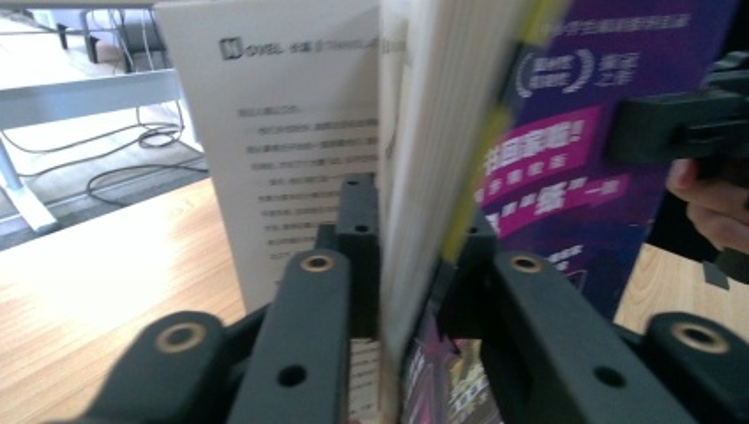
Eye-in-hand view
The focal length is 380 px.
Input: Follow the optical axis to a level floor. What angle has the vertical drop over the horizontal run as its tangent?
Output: 32°
